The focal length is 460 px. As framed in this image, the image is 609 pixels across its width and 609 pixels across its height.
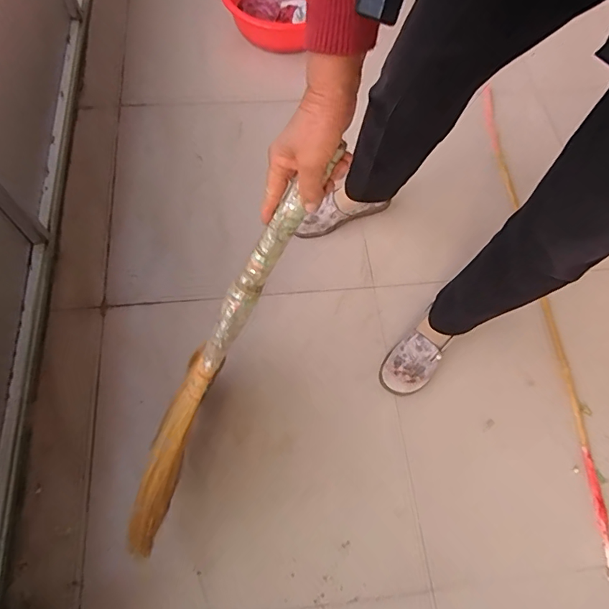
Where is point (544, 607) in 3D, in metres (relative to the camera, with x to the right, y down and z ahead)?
(0.413, 0.521, 0.787)

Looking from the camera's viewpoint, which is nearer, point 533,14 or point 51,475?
point 533,14

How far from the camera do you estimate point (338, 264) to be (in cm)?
104.5

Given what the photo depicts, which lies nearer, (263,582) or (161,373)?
(263,582)

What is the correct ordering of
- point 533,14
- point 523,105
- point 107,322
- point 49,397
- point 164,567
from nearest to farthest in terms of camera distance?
point 533,14
point 164,567
point 49,397
point 107,322
point 523,105

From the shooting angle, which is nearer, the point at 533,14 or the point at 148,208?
the point at 533,14

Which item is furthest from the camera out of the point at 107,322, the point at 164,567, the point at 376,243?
the point at 376,243

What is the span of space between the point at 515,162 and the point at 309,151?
3.203ft

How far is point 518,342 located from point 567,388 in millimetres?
133

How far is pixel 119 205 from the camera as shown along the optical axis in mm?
1100

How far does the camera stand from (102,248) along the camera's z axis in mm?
1041

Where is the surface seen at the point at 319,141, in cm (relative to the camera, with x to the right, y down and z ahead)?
(1.4, -15.5, 43.4)

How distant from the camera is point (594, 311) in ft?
3.242

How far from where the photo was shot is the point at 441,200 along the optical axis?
3.567 ft

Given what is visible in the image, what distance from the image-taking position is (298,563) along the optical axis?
0.796 metres

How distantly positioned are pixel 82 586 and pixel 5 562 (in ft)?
0.444

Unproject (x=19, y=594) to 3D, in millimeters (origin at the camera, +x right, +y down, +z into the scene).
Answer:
(-470, 477, 752)

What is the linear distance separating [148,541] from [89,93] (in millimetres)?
1136

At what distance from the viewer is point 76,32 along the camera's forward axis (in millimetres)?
1288

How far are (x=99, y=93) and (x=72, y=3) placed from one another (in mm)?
309

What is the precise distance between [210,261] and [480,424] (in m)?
0.668

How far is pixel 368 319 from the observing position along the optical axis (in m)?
1.003

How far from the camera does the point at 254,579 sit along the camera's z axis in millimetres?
782
